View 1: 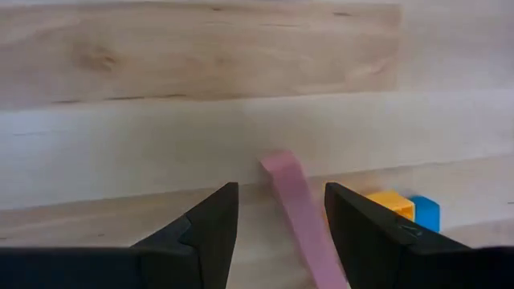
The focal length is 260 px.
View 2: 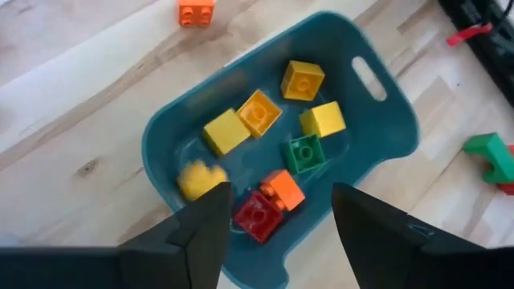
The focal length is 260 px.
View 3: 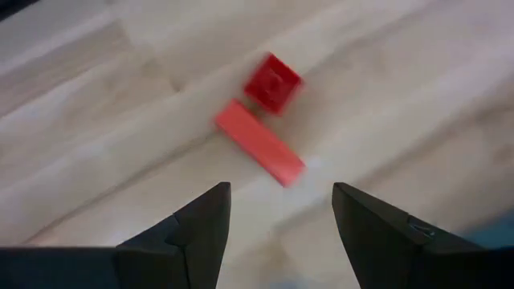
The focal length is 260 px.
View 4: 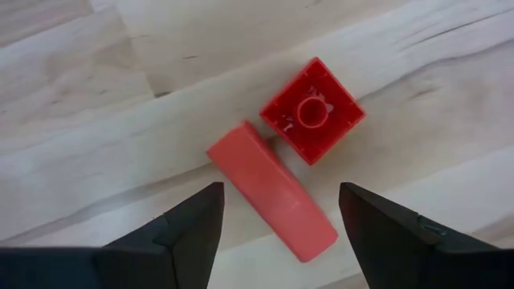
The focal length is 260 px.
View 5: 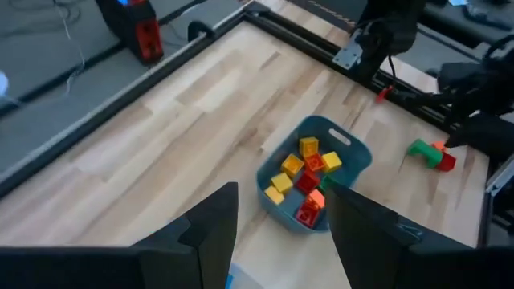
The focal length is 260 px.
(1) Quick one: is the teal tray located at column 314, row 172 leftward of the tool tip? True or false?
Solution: False
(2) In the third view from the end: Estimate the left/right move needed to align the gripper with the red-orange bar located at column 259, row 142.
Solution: Compared with the fingertips, the red-orange bar located at column 259, row 142 sits off to the side by 1.1 cm left.
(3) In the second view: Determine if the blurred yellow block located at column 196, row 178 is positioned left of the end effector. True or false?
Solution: True
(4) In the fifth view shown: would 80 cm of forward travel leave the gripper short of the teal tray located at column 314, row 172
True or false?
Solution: False
